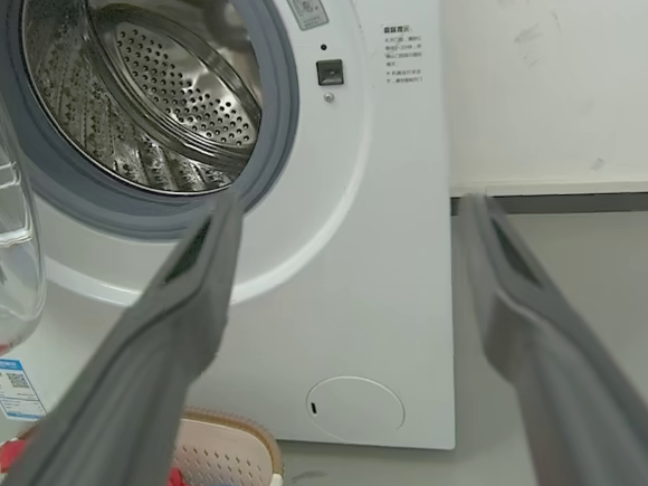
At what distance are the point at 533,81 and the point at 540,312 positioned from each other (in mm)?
1012

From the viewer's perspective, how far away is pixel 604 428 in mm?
69

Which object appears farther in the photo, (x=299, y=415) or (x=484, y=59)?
(x=484, y=59)

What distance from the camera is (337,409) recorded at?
2.177ft

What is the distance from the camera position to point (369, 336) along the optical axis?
592mm

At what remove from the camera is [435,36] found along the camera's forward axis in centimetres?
41.0

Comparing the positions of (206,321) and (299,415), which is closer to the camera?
(206,321)

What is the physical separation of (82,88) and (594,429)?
87.6 cm

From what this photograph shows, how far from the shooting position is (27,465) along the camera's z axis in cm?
6.4

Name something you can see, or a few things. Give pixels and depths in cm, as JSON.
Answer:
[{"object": "machine", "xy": [367, 264], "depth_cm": 54.1}]

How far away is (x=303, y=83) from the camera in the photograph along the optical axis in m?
0.475

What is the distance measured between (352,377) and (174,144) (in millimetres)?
500

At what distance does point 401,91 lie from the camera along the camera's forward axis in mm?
441

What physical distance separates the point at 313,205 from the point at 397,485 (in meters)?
0.364

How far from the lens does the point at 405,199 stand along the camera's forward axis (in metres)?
0.494

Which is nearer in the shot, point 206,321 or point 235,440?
point 206,321

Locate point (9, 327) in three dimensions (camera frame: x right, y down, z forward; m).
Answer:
(-0.193, 0.051, 0.349)

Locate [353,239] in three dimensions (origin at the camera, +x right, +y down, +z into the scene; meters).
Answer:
(0.027, -0.004, 0.528)
